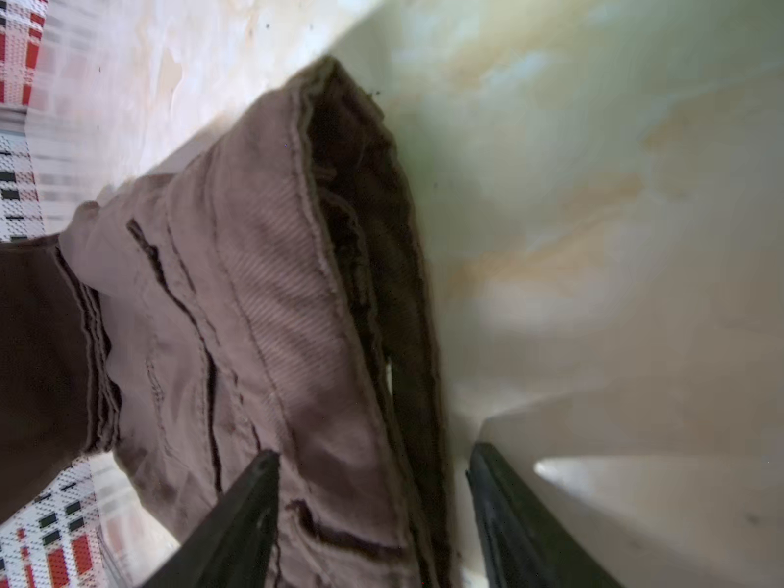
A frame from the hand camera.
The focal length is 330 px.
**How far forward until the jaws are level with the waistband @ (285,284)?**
Around 0.6 in

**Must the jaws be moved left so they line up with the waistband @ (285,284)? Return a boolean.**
True

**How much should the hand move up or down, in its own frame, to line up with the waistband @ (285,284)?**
Up 2.0 in

